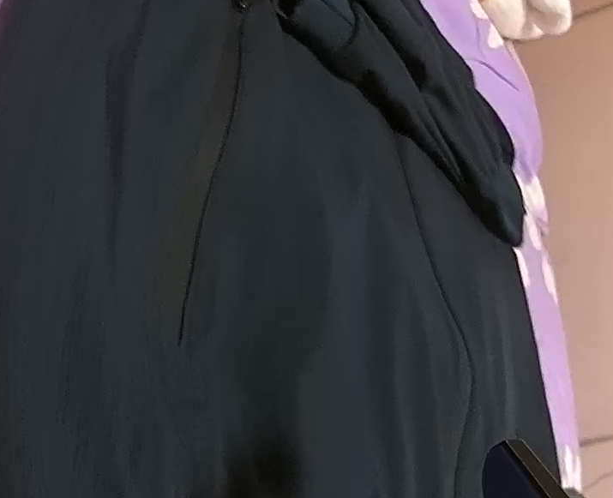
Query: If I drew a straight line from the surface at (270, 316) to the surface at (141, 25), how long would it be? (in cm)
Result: Around 10.4 cm.
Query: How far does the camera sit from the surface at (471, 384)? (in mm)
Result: Around 282 mm.
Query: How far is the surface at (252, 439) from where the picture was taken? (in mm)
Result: Around 141 mm.
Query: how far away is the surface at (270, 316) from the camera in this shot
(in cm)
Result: Around 16.4 cm.
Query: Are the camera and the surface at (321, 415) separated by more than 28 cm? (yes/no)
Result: No.
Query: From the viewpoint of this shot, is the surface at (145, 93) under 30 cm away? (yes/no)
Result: Yes.
